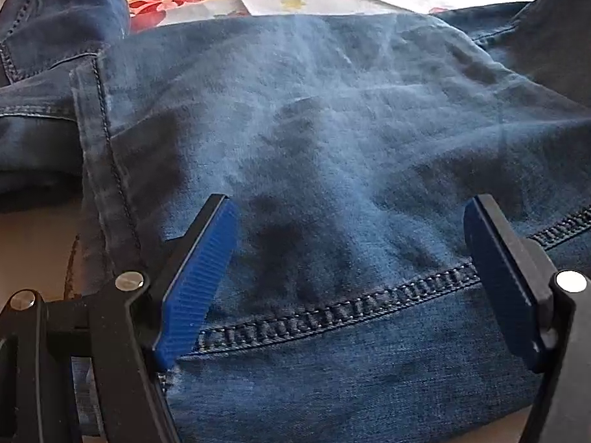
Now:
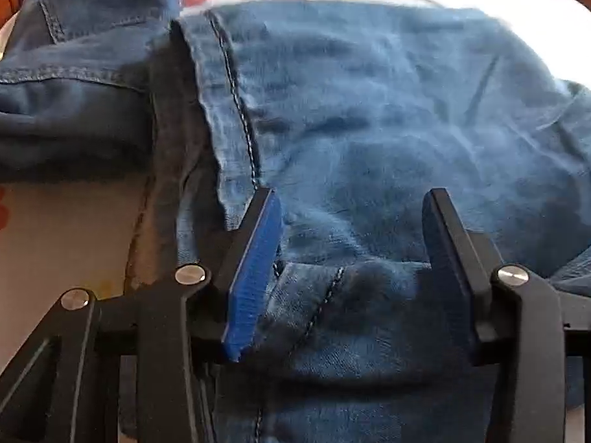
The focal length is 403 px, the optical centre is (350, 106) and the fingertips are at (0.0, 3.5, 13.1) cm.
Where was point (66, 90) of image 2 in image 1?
[10, 127]
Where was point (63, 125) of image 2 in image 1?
[9, 159]
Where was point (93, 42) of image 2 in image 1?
[37, 80]
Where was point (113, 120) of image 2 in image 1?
[52, 150]
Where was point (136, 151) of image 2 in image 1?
[71, 177]
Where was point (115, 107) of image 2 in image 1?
[53, 139]
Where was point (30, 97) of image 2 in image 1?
out of view
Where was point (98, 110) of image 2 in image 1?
[39, 142]
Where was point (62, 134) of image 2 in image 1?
[10, 167]
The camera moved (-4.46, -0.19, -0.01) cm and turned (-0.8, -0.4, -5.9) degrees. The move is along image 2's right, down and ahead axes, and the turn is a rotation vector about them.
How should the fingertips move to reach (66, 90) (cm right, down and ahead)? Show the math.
Same point in image 1: (10, 127)
Lens distortion: too large to triangulate
Estimated depth ≈ 16.7 cm
Right of the camera ≈ -14.4 cm
Down from the camera ≈ -0.8 cm
From the fingertips = (right, down, depth) - fingertips = (-14.4, -0.8, 16.7) - (0.0, 3.5, 13.1) = (-14.4, -4.3, 3.6) cm
If I closed now, would that point be between the fingertips? no
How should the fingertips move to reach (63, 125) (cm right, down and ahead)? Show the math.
Same point in image 1: (9, 159)
Lens distortion: too large to triangulate
Estimated depth ≈ 15.7 cm
Right of the camera ≈ -13.8 cm
Down from the camera ≈ 0.9 cm
From the fingertips = (right, down, depth) - fingertips = (-13.8, 0.9, 15.7) - (0.0, 3.5, 13.1) = (-13.8, -2.6, 2.6) cm
If I closed now, would that point be between the fingertips? no
